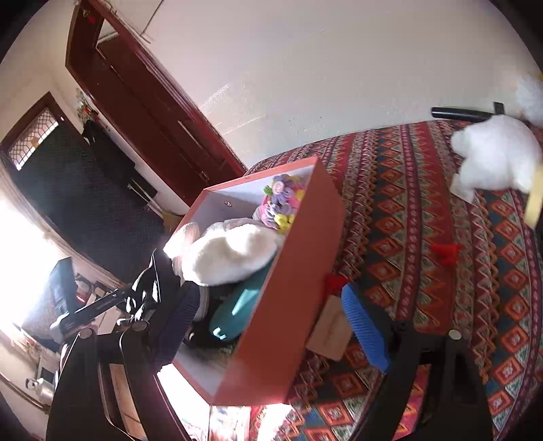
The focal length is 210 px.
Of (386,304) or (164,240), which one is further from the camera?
(164,240)

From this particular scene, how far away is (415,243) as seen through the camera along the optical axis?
0.23 meters

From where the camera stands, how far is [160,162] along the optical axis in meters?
1.47

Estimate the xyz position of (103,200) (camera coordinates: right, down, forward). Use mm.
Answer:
(-1583, -240, 1511)

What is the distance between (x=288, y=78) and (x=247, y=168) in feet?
1.53

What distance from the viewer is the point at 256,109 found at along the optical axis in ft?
2.10

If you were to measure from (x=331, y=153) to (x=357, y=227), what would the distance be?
0.27m

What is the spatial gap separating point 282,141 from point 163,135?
1.24 metres

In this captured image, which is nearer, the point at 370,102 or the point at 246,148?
the point at 370,102

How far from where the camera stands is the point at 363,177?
0.37 metres

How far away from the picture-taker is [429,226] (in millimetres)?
232

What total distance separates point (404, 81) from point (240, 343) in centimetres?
64.4

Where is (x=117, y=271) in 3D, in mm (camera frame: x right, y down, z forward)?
(-1603, 484, 1734)

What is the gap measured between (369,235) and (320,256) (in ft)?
0.31

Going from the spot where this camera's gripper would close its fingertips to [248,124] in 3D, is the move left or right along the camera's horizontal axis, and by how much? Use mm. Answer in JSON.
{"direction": "left", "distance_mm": 82}

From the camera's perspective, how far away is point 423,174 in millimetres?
288

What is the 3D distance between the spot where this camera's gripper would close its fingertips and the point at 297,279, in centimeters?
9.1

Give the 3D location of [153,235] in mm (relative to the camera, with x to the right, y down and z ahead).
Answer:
(-1241, 111, 1983)

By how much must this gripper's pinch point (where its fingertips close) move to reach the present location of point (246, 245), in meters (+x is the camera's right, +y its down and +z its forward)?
(-0.028, -0.015, 0.104)

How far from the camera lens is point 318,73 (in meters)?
0.46

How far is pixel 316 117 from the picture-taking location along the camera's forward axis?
0.59m

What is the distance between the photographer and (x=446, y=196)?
0.24m

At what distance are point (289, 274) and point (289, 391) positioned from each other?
6.17 inches

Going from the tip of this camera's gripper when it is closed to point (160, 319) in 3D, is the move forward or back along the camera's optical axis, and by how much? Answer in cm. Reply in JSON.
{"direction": "back", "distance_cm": 5.0}

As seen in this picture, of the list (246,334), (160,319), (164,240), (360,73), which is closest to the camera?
(160,319)

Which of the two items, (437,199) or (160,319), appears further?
(437,199)

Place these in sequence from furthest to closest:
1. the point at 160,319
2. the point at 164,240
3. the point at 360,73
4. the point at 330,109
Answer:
the point at 164,240 > the point at 330,109 > the point at 360,73 > the point at 160,319
